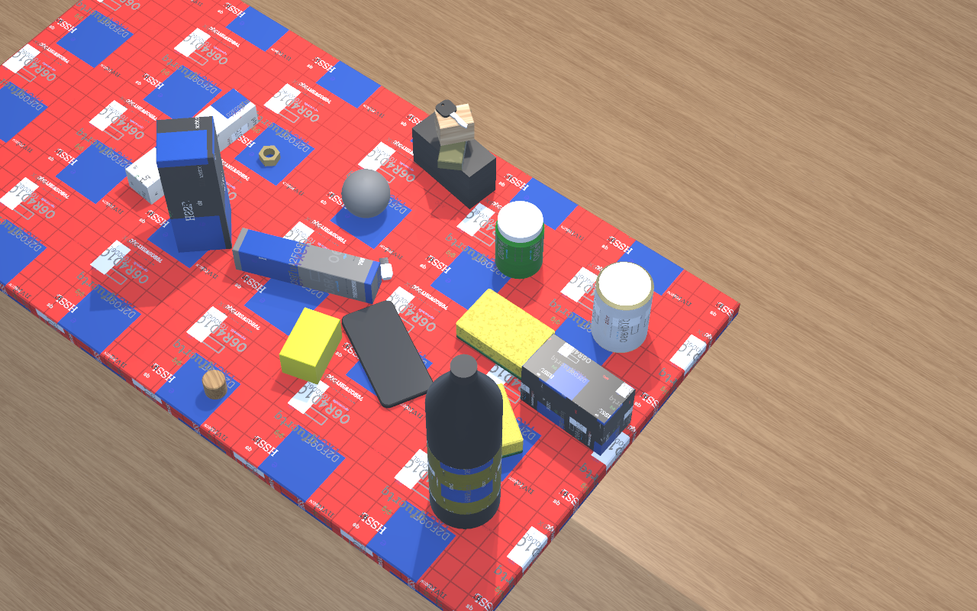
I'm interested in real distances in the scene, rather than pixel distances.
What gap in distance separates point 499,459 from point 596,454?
19.2cm

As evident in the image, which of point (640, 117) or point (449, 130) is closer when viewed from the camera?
point (449, 130)

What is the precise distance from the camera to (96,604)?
2735mm

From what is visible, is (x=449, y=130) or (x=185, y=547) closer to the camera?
(x=449, y=130)

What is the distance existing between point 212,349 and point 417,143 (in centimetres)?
40.4

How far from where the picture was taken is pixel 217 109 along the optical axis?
7.957ft

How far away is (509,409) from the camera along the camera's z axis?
7.119 feet

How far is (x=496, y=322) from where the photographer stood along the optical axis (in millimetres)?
2241

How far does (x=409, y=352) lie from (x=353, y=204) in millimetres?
228

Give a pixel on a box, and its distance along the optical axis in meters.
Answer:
(307, 265), 2.272 meters

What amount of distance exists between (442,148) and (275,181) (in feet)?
0.82

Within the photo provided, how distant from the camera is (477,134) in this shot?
3263 millimetres

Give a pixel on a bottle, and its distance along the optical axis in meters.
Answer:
(464, 444), 1.937 meters

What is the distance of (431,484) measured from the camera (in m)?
2.07

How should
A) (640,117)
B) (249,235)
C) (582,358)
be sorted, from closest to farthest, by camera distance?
(582,358) → (249,235) → (640,117)

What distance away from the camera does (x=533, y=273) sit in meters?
2.31

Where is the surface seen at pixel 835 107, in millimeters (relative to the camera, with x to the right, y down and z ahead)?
(662, -378, 3305)

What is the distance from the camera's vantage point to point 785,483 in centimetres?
286.1

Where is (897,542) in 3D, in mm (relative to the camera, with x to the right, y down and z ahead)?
(662, 384, 2804)
